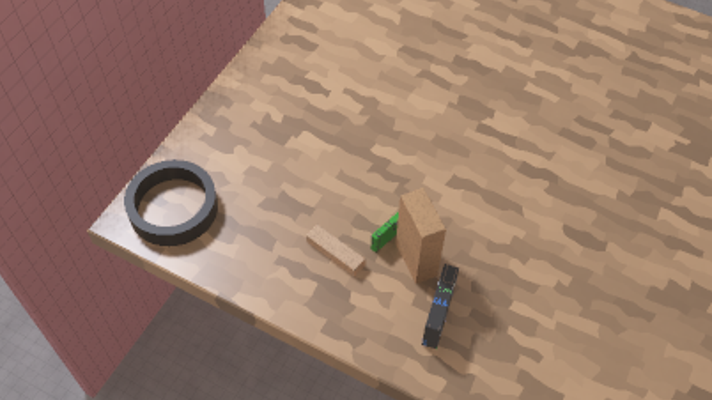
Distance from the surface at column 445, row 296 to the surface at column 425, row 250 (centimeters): 4.9
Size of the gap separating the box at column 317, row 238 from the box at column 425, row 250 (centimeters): 4.0
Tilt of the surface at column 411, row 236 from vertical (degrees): 1
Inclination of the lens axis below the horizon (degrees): 57
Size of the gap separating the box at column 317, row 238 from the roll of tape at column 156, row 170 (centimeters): 10.4
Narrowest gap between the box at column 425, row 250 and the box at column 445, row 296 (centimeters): 0.9
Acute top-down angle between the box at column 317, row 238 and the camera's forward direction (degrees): 51
